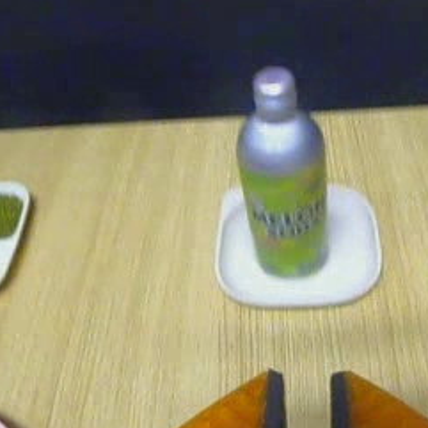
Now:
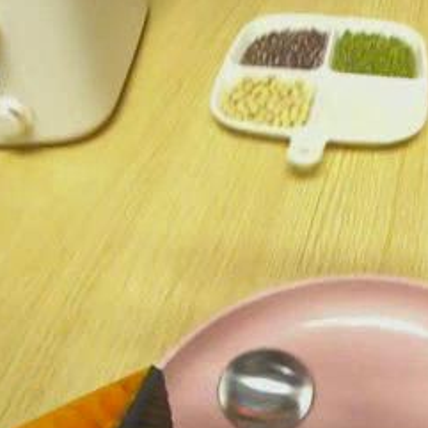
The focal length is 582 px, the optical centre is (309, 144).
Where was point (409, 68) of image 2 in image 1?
[11, 227]
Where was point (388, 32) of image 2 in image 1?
[8, 192]
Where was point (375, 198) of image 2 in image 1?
out of view
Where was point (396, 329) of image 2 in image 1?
out of view
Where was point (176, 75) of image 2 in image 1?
out of view
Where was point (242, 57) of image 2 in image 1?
out of view
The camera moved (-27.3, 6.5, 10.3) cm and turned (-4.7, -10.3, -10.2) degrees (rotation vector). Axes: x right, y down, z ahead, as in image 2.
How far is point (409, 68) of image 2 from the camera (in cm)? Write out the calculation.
Same point in image 1: (11, 227)
Lens distortion: too large to triangulate
Depth ≈ 45.0 cm
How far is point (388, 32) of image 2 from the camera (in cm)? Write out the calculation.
Same point in image 1: (8, 192)
Lens distortion: too large to triangulate
Depth ≈ 49.2 cm
